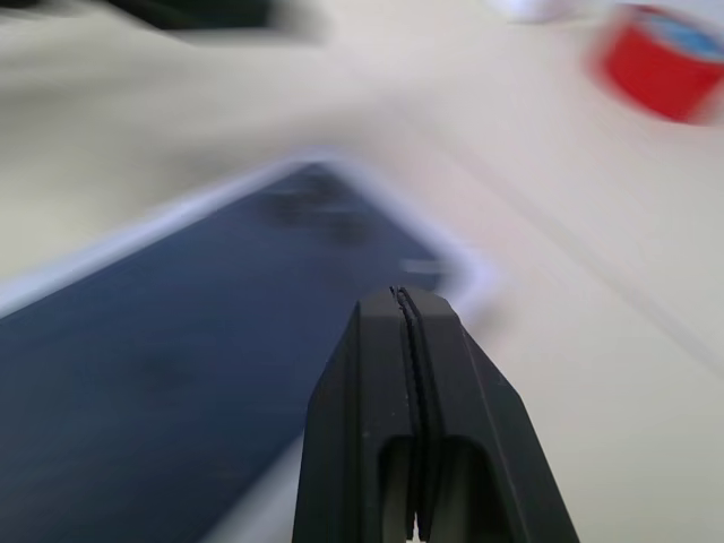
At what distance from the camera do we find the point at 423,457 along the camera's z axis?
0.061 m

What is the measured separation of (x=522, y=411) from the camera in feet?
0.210

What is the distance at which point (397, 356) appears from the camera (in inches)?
2.69

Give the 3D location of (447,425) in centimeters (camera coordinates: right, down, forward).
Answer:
(1.2, 2.0, 5.8)

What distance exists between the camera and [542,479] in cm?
5.6

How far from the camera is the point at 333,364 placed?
71mm

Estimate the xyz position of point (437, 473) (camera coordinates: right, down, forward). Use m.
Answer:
(0.011, 0.028, 0.061)

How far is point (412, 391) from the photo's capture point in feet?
0.215

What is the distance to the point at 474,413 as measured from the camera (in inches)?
2.38

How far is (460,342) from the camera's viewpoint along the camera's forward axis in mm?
71

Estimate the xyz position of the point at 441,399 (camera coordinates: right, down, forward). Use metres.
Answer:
(0.012, 0.018, 0.061)

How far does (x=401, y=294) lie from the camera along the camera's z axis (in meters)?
0.087
